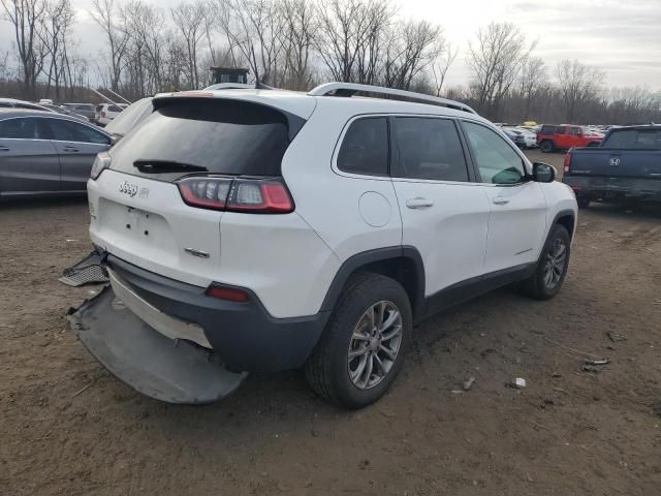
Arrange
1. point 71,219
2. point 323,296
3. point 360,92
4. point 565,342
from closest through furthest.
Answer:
1. point 323,296
2. point 360,92
3. point 565,342
4. point 71,219

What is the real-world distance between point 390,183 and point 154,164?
1.31 m

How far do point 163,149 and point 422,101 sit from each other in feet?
6.98

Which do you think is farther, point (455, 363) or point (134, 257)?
point (455, 363)

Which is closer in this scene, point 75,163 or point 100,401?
point 100,401

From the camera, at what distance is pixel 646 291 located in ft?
18.6

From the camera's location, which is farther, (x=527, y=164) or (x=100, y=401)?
(x=527, y=164)

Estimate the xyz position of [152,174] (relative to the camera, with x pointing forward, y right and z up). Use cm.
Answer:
(280, -93, 39)

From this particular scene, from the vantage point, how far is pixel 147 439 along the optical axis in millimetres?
2803

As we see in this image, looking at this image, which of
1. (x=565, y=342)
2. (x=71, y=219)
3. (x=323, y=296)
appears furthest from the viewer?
(x=71, y=219)

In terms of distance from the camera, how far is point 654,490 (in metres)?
2.60

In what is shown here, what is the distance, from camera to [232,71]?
18172 millimetres

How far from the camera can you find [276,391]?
10.9ft

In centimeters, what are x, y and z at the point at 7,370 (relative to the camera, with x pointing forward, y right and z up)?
(337, -203, -77)

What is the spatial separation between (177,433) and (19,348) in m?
1.55

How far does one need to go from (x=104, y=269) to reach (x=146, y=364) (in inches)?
31.3

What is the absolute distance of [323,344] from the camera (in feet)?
9.39

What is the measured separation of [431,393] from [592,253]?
5028 millimetres

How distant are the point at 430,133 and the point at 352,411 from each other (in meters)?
1.88

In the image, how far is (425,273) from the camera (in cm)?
338

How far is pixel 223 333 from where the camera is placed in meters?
2.49

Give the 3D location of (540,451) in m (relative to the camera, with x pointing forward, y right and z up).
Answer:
(2.87, 1.12, -1.09)

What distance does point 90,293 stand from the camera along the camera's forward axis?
4754 millimetres
